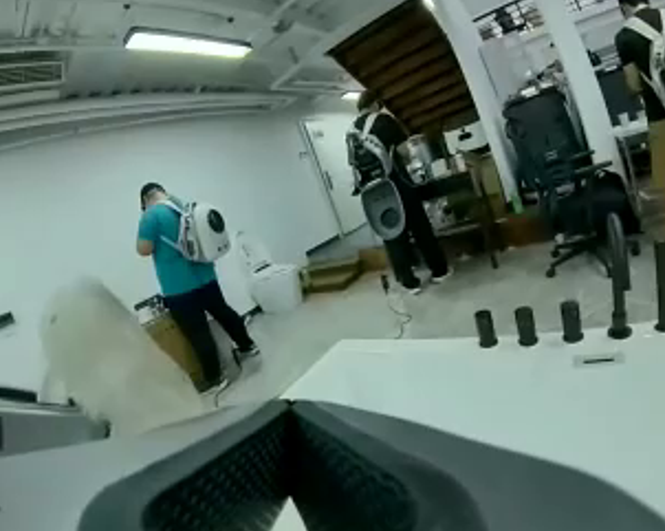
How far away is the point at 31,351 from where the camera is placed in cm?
203.5

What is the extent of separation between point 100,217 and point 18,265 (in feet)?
2.762

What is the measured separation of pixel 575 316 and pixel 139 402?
802 mm

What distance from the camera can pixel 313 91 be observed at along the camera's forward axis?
174.04 inches

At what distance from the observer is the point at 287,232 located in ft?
14.612

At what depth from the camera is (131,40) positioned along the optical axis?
5.573 feet

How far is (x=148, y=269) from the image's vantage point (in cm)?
291.5

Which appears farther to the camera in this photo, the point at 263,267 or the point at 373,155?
the point at 263,267

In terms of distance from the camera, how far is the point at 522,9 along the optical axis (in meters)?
6.360

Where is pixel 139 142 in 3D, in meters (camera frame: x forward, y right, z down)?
(2.972, -1.984, -1.267)

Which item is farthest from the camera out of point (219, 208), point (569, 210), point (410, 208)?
point (219, 208)

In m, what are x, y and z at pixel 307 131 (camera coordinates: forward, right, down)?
(5.084, -0.383, -2.153)

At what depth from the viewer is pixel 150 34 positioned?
5.713ft

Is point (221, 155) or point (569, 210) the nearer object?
point (569, 210)

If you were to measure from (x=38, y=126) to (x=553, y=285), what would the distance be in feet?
14.058

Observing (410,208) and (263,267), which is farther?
(263,267)

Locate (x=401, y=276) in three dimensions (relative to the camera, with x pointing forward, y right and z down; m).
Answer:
(2.905, 0.604, 0.100)

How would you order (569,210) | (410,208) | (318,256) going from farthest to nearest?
(318,256), (410,208), (569,210)

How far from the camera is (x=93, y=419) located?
0.551 feet

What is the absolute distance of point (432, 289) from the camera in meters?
2.800

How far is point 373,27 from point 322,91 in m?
1.332

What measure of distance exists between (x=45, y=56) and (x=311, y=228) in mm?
3792

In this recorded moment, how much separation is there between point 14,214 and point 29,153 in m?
0.584
